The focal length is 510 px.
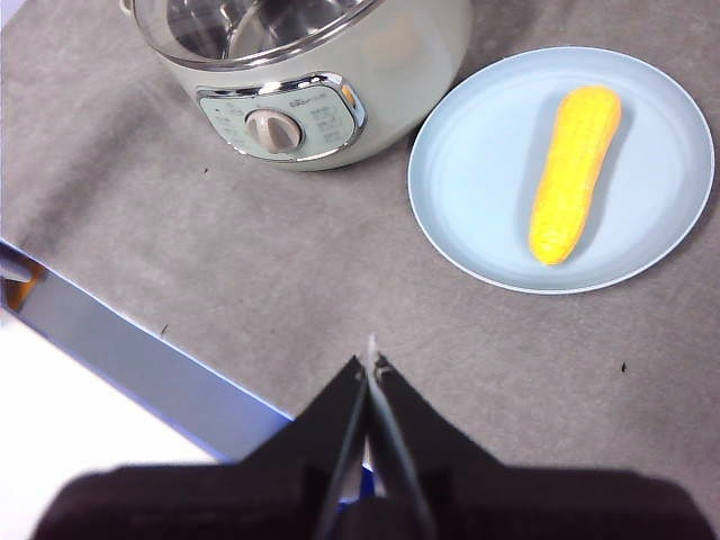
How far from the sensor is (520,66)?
40.1 centimetres

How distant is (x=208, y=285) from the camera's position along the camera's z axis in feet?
1.424

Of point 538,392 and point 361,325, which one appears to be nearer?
point 538,392

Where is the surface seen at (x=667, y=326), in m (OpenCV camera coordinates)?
(0.185, 0.036, 0.315)

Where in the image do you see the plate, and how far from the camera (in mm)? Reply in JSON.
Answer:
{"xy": [474, 169], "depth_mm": 396}

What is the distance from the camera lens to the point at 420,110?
39.4 centimetres

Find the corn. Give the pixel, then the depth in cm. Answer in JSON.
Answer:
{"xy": [576, 171], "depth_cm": 33.1}

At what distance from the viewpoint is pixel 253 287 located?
1.375 ft

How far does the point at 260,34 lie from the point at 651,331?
0.399 meters

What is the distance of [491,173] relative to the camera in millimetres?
390

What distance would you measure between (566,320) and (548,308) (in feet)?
0.044

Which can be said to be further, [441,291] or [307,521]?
[441,291]

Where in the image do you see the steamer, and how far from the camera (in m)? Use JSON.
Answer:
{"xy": [371, 80], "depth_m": 0.348}

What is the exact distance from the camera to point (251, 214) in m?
0.451

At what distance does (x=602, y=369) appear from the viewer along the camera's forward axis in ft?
1.039

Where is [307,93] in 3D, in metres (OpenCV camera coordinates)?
(-0.040, -0.115, 0.335)

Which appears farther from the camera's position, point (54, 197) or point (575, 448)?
point (54, 197)

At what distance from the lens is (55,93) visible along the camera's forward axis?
0.616 meters

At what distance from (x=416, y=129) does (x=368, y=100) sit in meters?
0.083

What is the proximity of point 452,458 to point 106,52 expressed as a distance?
69.8cm
